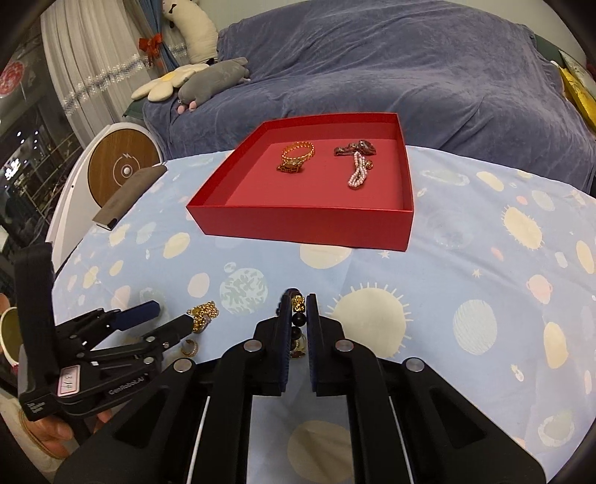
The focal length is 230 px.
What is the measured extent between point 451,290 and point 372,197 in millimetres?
140

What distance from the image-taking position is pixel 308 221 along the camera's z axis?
8.11 inches

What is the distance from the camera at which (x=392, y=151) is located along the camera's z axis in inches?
12.28

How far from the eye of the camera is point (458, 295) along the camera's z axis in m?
0.16

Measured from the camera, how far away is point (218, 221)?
248 mm

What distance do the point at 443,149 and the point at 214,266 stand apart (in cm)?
74.5

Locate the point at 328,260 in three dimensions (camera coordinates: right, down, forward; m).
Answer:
(0.029, 0.017, 0.215)

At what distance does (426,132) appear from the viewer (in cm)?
59.1

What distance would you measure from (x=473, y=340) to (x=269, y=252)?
8.28 inches

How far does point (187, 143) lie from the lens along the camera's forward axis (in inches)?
38.75

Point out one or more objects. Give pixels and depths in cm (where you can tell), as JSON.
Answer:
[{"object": "dark clasp", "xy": [366, 147], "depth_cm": 30.5}, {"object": "blue-covered sofa", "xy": [373, 75], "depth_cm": 66.3}, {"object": "red tray", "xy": [306, 227], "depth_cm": 21.4}, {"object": "brown notebook", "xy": [130, 194], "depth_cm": 42.2}, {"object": "round wooden disc", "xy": [121, 169], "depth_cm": 84.9}, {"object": "dark bead bracelet", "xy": [298, 315]}]

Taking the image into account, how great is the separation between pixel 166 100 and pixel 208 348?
1.33 meters

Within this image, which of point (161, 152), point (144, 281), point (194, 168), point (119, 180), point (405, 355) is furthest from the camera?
point (161, 152)

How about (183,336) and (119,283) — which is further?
(119,283)

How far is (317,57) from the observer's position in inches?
33.94

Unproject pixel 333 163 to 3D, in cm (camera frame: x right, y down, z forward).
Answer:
(5.1, -11.6, 32.2)

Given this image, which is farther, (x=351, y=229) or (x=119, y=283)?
(x=119, y=283)

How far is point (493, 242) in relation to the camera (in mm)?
175
